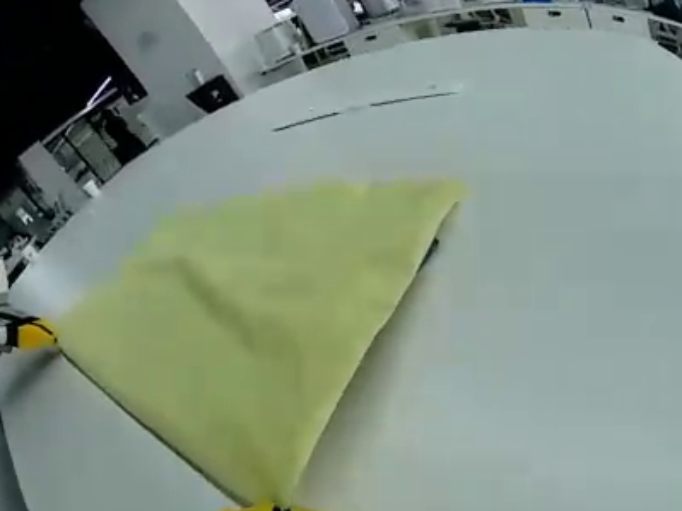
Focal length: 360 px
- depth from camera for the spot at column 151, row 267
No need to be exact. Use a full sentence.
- The distance from the camera to the spot at column 151, row 267 is 0.32 m.
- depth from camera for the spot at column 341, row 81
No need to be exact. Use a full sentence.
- The distance from the camera to the spot at column 341, row 81 is 0.70 m.
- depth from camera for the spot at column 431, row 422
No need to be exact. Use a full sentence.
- The distance from the camera to the spot at column 431, row 422 is 0.12 m.
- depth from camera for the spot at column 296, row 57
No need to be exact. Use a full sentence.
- The distance from the camera to the spot at column 296, row 57 is 2.33 m.
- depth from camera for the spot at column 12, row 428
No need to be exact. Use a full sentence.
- The distance from the camera to the spot at column 12, row 428 is 0.23 m.
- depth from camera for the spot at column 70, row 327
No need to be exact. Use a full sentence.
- The distance from the camera to the spot at column 70, row 327 is 0.32 m.
